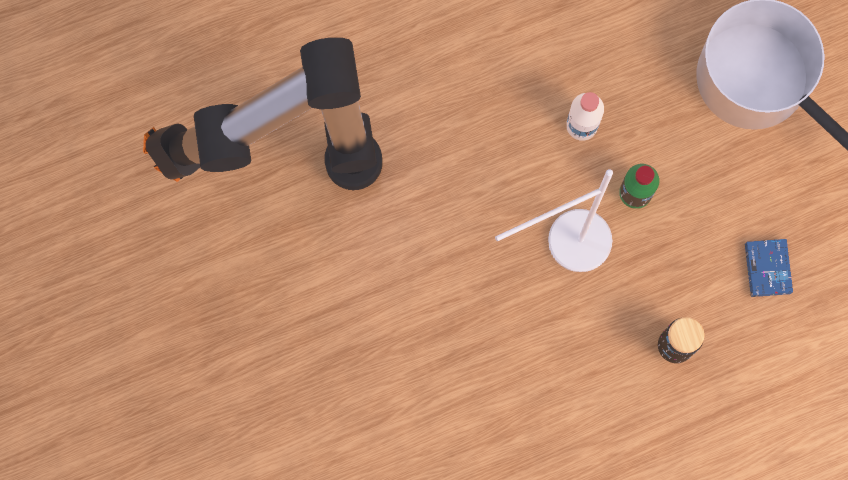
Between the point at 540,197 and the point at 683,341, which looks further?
the point at 540,197

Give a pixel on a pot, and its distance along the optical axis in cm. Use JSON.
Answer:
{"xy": [763, 67], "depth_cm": 286.7}

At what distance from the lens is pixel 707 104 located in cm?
285.0

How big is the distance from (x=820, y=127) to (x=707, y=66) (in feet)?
0.829

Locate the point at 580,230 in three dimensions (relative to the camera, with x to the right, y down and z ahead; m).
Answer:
(0.267, -0.016, 2.798)

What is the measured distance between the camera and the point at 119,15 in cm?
289.6

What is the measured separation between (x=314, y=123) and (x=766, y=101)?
31.02 inches

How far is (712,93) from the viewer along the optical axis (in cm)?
278.7

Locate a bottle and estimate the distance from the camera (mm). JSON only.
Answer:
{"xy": [639, 186], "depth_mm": 2718}

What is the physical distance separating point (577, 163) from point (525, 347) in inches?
13.17

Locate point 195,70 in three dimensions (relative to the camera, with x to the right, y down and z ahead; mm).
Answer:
(-401, -297, 2874)

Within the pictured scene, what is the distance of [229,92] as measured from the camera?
2866mm

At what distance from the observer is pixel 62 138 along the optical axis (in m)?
2.850

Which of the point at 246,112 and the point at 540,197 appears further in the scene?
the point at 540,197

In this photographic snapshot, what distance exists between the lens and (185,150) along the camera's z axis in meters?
2.471

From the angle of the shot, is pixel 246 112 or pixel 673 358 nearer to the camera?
pixel 246 112

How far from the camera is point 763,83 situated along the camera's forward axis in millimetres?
2861

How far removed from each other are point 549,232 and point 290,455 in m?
0.578

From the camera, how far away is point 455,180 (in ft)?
9.289
